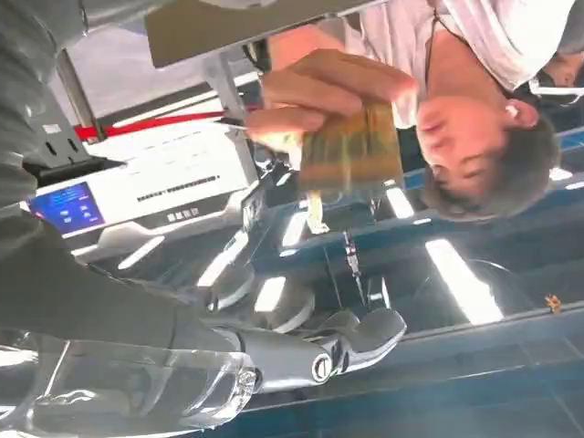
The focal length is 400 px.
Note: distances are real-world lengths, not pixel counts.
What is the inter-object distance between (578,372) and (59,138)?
2570 millimetres

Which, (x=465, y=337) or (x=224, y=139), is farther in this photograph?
(x=224, y=139)

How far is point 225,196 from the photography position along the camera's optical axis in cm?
751.3

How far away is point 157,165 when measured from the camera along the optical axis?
7.44 m

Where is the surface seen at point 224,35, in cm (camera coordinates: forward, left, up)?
(26.6, 4.5, 12.3)

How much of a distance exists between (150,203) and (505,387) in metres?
6.91

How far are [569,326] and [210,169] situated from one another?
625.5cm

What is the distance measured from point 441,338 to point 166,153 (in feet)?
20.48

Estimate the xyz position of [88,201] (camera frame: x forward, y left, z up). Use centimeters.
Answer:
(772.8, 393.7, 34.5)

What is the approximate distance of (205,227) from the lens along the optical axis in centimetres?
757.5

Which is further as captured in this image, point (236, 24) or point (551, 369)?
point (551, 369)

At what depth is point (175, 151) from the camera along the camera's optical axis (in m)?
7.34

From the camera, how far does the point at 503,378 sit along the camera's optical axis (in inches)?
80.79

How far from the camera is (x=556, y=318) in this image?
88.13 inches

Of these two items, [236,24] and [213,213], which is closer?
[236,24]

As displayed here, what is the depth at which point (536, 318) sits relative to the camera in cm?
226.4

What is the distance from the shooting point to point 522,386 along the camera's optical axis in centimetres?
205.2

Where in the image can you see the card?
(351, 147)
